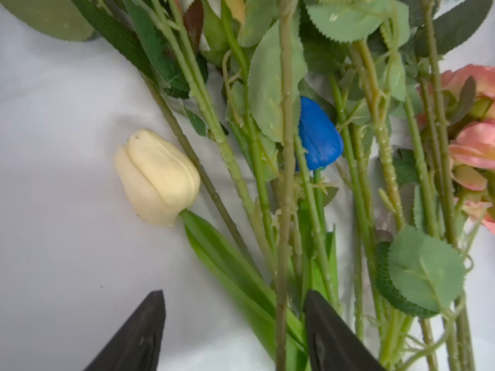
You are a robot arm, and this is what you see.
(1) Which way does the white tulip at pixel (x=156, y=178) travel if it's shoved outward, away from the photo's middle, right or left?
Solution: left
(2) If the robot visits the white tulip at pixel (x=156, y=178) first and then the blue tulip at pixel (x=318, y=140), which way does it travel between them, right or left?
Solution: right
(3) In image coordinates where y increases downward, which object has the bigger y value: the thin green stem at pixel (x=282, y=288) or the white tulip at pixel (x=156, y=178)?
Solution: the thin green stem
